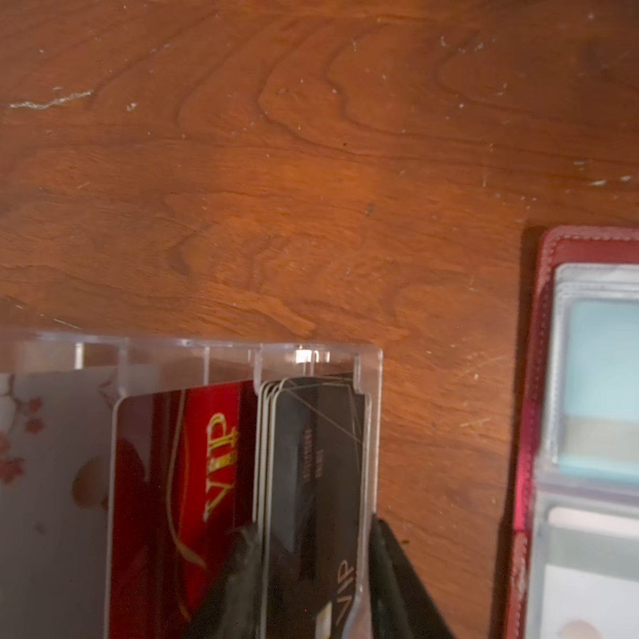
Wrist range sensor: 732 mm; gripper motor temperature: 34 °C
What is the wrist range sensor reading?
732 mm
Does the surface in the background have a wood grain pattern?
Yes, it does.
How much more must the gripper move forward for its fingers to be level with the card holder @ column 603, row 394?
approx. 3.3 centimeters
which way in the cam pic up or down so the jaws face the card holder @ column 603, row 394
up
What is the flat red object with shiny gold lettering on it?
It is a VIP card.
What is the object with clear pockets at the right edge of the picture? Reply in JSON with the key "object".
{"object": "card holder"}
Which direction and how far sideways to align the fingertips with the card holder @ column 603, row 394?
9.5 centimeters to the right
